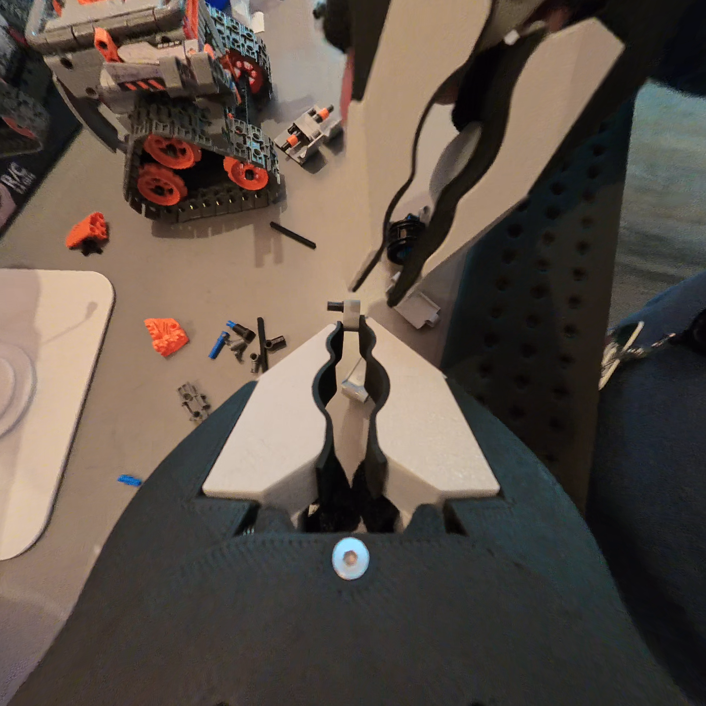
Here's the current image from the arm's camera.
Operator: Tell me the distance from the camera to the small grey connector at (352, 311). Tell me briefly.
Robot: Roughly 5.5 in.
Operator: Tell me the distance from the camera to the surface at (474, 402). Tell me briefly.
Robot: Roughly 3.4 in.
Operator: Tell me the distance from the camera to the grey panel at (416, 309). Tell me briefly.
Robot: Roughly 9.1 in.
